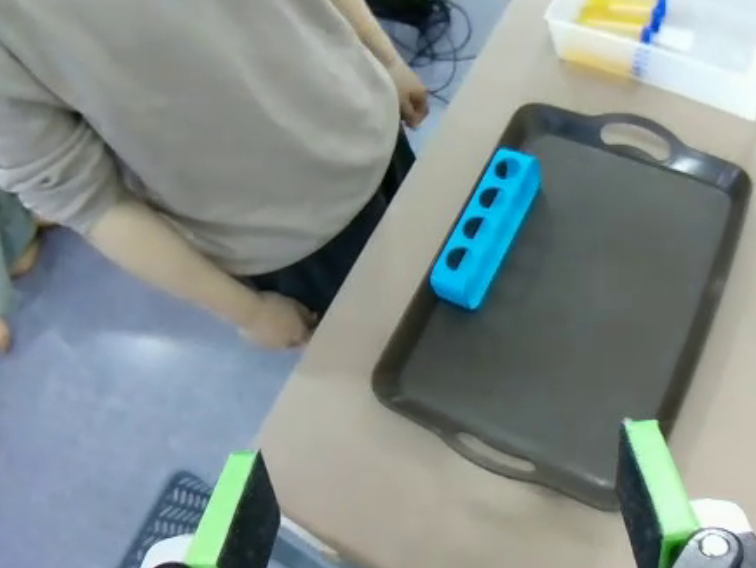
[request] Give the true size of the blue four-hole rack at (486,225) along its longest axis. Measure in inches. Roughly is fine. Leave out the unit.
[reply] 7
[request] Find the distance between the blue four-hole rack at (486,225) and the camera. Measure in inches. Roughly is fine. Leave out the unit.
[reply] 25
[request] Quick one: depth of the black tray at (608,321)? Measure in inches. Roughly is fine. Leave out the unit.
[reply] 24
[request] What distance separates the white lattice basket at (678,77) from the camera? Measure in inches. Roughly is fine. Leave out the unit.
[reply] 26
